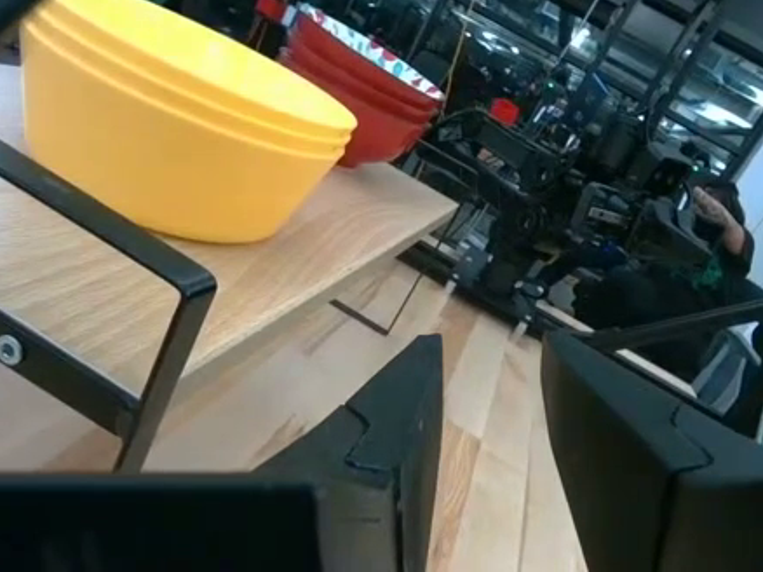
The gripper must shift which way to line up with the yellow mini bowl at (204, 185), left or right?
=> left
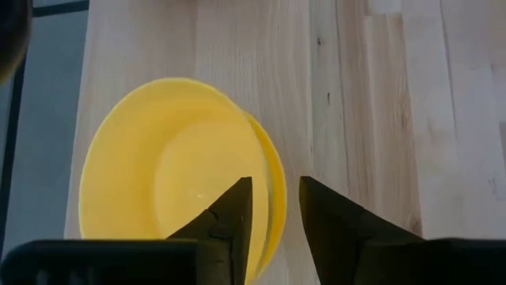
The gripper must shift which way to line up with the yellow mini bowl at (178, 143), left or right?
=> left
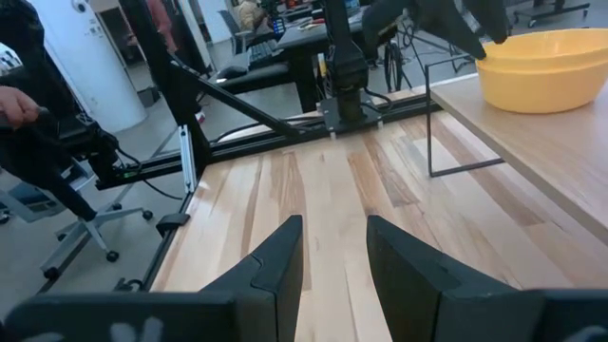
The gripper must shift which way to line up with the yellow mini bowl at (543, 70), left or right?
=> right
